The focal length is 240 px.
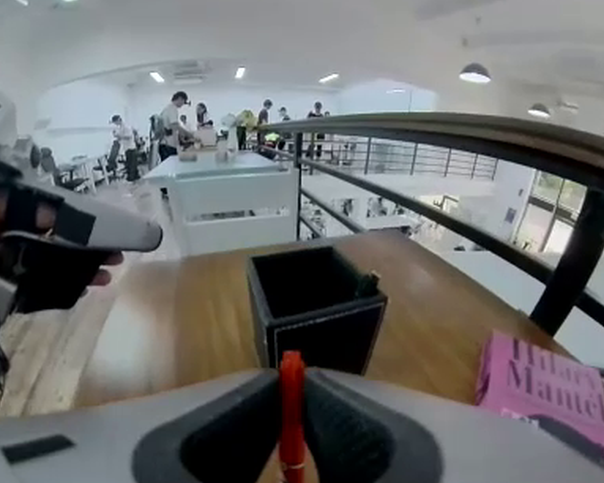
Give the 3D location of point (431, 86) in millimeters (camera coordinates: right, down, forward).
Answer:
(2423, -2908, 3726)

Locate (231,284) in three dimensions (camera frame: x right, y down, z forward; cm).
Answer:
(-11.1, 6.8, 35.7)

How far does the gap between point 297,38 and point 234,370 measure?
4.235m

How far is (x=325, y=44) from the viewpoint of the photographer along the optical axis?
3111 mm

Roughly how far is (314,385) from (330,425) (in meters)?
0.018

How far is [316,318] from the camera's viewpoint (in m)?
0.141

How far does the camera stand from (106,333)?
0.789ft

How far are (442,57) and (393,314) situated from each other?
5280mm

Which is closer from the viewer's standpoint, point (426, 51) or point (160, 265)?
point (160, 265)

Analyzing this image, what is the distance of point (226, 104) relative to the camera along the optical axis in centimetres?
420.6

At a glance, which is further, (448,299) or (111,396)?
(448,299)

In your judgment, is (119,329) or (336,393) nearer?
(336,393)

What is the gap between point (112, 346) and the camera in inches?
8.88

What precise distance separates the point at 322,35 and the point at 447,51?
2369mm

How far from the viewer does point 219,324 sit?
280mm

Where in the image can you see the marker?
[290, 482]

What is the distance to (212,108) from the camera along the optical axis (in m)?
4.156

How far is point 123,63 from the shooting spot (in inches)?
98.80
